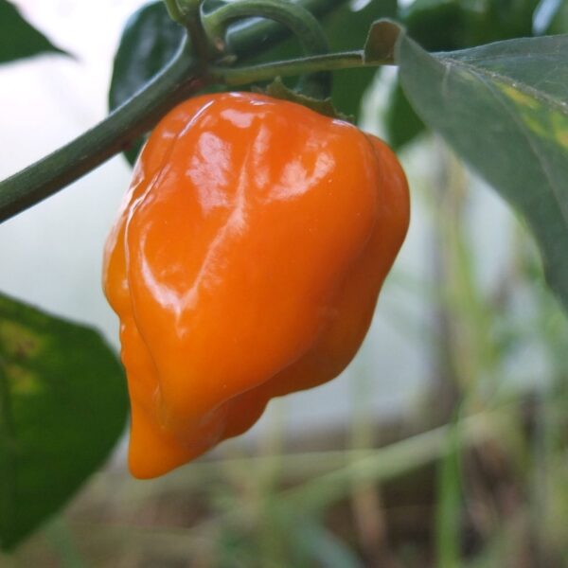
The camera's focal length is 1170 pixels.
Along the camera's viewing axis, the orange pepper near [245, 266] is 136 millimetres out.
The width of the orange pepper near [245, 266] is 33 millimetres.
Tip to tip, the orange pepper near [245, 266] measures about 48 millimetres.
